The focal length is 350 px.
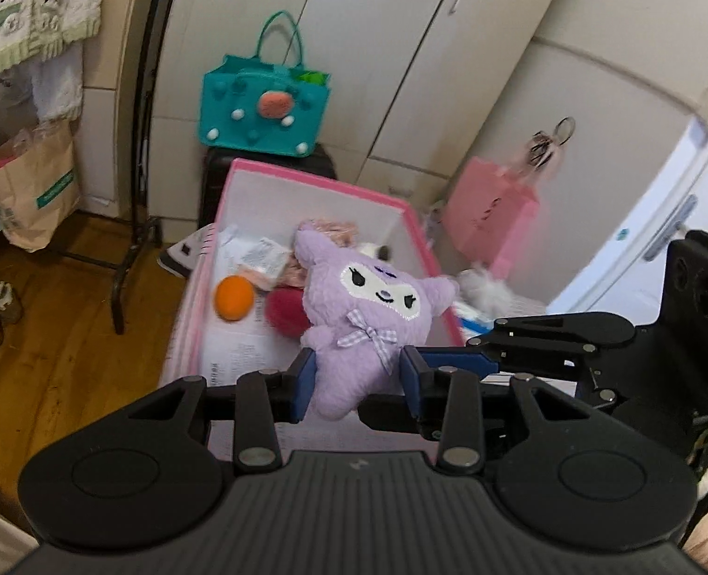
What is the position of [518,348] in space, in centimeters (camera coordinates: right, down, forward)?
(8.4, 3.1, 16.2)

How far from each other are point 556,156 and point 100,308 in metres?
1.403

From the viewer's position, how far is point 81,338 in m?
0.796

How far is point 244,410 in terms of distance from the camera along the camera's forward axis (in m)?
0.080

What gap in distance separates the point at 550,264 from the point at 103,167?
145.8 cm

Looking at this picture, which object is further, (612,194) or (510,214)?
(510,214)

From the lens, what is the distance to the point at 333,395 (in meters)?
0.153

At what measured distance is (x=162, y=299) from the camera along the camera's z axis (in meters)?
1.007

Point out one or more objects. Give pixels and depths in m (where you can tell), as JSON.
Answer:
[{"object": "clothes rack leg", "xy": [133, 239], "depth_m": 0.898}, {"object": "orange ball", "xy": [233, 296], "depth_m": 0.304}, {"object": "teal tote bag", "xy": [263, 106], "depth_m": 0.679}, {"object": "pink-rimmed white box", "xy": [324, 180], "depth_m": 0.353}, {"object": "paper bag", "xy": [30, 187]}, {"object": "red plush", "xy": [285, 310], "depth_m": 0.322}]

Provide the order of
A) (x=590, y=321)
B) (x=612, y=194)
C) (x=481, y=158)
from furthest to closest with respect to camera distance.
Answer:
1. (x=481, y=158)
2. (x=612, y=194)
3. (x=590, y=321)

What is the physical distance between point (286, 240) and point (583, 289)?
2.374 feet

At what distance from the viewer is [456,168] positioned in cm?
119.3

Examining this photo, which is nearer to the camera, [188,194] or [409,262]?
[409,262]

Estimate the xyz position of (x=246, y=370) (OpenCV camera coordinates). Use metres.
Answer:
(-0.096, 0.075, 0.295)

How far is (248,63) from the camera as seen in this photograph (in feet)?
2.337

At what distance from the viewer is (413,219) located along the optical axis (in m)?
0.376

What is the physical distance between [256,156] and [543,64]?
0.932 m

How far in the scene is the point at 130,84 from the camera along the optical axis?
2.692 feet
